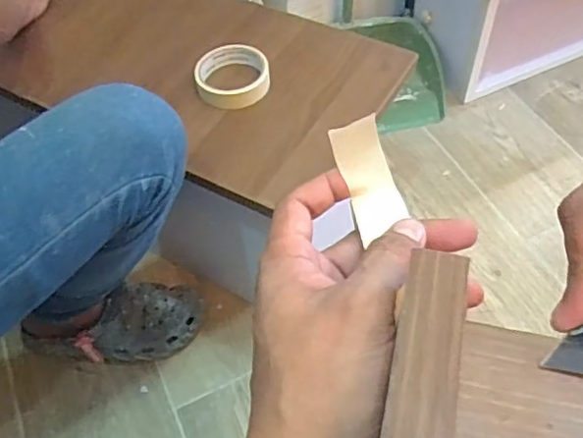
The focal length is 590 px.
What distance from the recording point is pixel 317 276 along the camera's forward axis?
0.25 meters

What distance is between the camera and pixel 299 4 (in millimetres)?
1134

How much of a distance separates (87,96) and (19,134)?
0.218ft

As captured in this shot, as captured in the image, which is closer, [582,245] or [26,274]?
[582,245]

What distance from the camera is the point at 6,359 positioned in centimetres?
87.6

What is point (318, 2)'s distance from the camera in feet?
3.74

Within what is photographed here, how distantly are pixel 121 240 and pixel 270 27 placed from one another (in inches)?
15.05

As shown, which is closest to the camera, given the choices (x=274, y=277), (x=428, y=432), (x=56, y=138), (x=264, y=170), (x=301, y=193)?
(x=428, y=432)

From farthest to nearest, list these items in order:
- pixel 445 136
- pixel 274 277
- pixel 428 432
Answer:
pixel 445 136 > pixel 274 277 > pixel 428 432

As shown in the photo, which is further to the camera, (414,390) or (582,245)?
(582,245)

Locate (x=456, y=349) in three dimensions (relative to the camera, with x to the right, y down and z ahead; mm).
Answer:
(53, 42, 191)

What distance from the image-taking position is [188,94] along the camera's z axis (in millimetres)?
724

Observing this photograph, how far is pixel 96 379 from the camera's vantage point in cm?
86.6

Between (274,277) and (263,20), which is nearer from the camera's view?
(274,277)

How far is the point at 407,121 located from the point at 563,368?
3.135 ft

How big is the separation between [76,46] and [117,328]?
399mm

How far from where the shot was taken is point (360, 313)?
21.9 centimetres

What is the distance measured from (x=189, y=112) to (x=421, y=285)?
550mm

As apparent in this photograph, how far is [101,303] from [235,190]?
32.0 centimetres

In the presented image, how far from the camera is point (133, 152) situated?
1.671 ft

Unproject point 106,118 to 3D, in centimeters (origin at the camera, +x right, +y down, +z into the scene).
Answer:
(-15.5, -8.4, 49.5)

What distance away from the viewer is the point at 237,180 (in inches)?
25.44

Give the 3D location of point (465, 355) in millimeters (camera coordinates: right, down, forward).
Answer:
(66, 52, 225)
